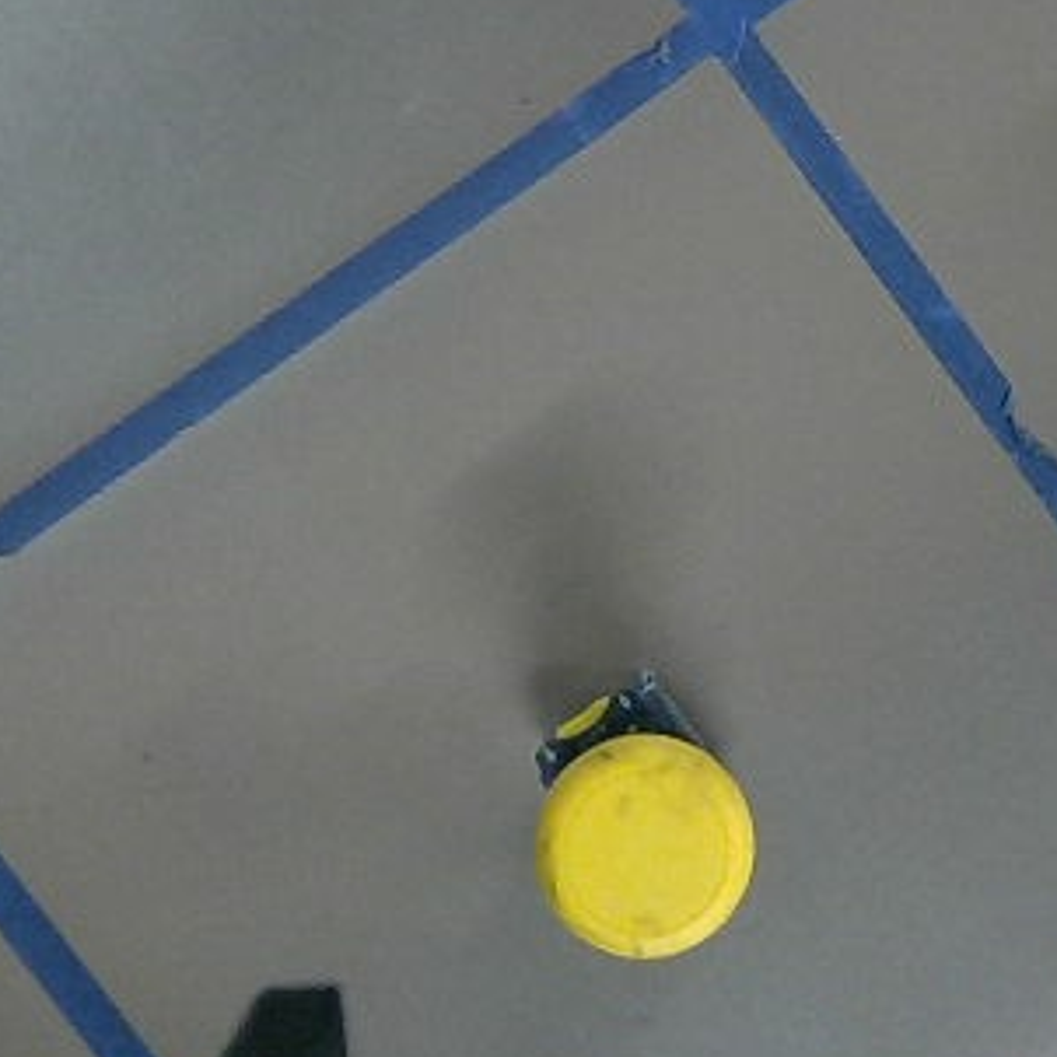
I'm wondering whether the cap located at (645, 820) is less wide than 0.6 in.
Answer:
nope
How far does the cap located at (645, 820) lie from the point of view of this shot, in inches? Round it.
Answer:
around 11 in
